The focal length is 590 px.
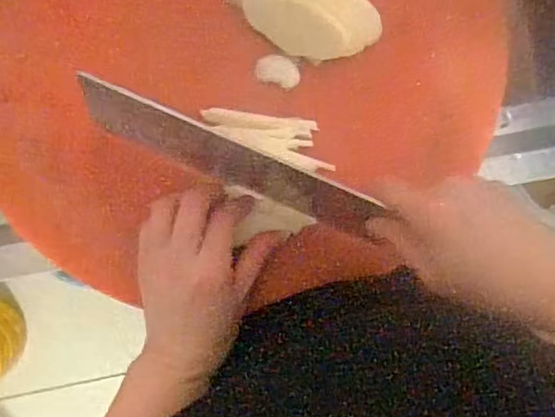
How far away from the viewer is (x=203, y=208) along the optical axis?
0.388 meters

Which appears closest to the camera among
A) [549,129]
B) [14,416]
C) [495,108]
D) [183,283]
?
[183,283]

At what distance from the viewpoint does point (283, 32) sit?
16.93 inches

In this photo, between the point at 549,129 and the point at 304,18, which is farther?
the point at 549,129

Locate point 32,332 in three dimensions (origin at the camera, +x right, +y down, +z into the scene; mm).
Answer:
(-536, 272, 1288)

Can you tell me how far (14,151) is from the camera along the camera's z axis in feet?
1.377

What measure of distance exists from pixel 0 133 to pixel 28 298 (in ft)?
3.094

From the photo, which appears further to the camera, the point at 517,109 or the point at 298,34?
the point at 517,109

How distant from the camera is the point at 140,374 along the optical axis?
15.23 inches

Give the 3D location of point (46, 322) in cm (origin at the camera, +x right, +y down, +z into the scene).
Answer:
(-51.5, 25.4, 131.2)

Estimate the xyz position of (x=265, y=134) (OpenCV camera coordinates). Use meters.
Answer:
(-0.009, -0.055, 0.436)

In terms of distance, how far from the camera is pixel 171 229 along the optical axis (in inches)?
15.15

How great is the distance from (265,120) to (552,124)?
387 millimetres

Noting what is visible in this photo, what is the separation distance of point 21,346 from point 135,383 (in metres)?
1.011

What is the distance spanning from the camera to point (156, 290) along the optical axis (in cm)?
39.4

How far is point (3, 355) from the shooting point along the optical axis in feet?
3.527

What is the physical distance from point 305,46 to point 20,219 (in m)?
0.243

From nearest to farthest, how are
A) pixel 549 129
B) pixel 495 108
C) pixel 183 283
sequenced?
1. pixel 183 283
2. pixel 495 108
3. pixel 549 129

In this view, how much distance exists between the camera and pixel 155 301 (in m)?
0.397

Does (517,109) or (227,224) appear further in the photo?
(517,109)

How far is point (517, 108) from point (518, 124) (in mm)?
22

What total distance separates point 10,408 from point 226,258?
43.38 inches

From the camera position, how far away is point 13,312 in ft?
4.054
